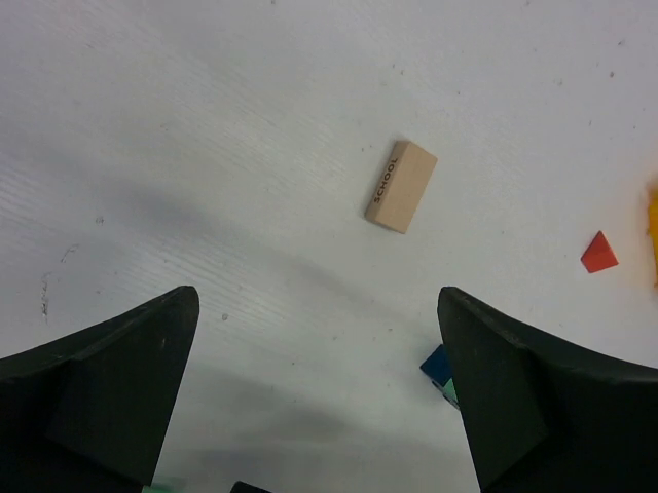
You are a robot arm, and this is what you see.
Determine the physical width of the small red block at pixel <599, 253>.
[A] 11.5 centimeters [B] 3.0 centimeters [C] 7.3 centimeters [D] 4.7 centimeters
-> B
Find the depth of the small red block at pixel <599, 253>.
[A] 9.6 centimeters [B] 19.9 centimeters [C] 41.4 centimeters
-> C
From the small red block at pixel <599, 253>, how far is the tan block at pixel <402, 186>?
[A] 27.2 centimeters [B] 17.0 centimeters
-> A
